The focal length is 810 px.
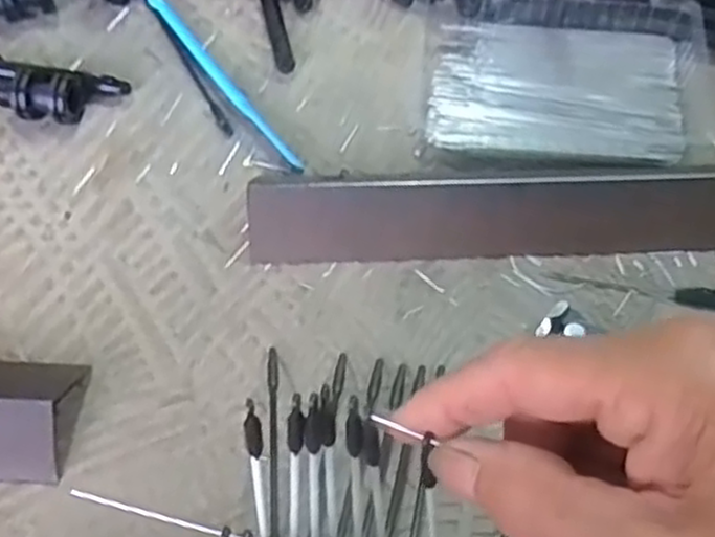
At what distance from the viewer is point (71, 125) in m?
0.422

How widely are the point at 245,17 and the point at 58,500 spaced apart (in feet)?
0.893

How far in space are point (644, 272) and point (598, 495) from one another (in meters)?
0.222

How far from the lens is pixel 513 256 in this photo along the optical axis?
1.223ft

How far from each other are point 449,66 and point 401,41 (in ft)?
0.121

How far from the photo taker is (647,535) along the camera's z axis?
15.8cm

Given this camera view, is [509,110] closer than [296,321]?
No

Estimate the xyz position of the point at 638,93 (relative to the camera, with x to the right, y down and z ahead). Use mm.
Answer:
(145, -90, 411)

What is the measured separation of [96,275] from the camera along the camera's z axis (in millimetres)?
377

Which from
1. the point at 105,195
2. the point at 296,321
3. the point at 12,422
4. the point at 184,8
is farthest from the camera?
the point at 184,8

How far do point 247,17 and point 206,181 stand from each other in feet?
0.369

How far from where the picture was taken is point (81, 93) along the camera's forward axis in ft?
1.389

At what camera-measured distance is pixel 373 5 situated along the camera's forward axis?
46.4cm

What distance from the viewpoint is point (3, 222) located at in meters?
0.394

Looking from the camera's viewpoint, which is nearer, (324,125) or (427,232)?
(427,232)

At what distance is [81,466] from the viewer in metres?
0.329

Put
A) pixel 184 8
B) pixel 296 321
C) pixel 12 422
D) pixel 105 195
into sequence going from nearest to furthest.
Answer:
pixel 12 422 < pixel 296 321 < pixel 105 195 < pixel 184 8

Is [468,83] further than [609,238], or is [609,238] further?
[468,83]

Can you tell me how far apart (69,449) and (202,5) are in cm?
25.7

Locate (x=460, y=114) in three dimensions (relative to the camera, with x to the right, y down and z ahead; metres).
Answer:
(0.052, -0.077, 0.409)

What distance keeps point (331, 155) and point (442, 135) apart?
0.056 meters

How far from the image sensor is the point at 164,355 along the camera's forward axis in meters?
0.355

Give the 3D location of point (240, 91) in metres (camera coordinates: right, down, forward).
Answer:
(-0.059, -0.090, 0.429)
